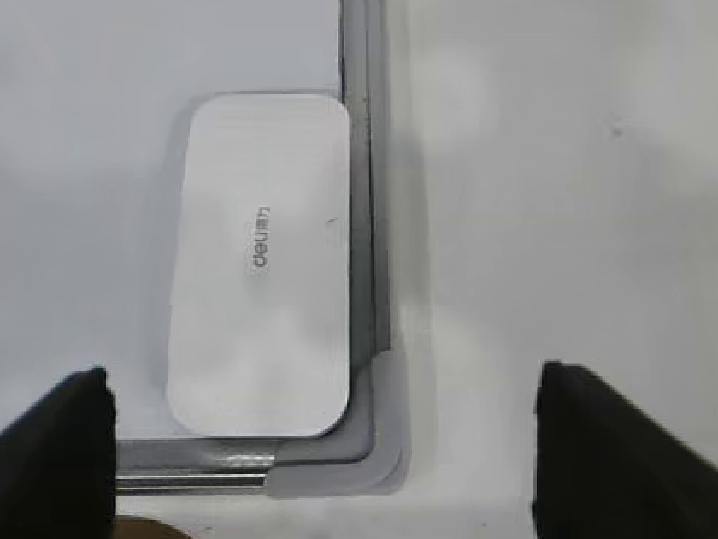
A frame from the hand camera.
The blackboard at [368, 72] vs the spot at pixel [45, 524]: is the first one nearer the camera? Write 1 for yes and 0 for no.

0

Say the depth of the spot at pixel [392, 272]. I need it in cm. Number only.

33.2

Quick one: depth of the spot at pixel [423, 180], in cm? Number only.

34.6

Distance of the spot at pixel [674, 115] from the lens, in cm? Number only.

35.4

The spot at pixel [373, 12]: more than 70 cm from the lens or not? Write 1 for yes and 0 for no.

0

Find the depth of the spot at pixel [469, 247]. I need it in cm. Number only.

33.5

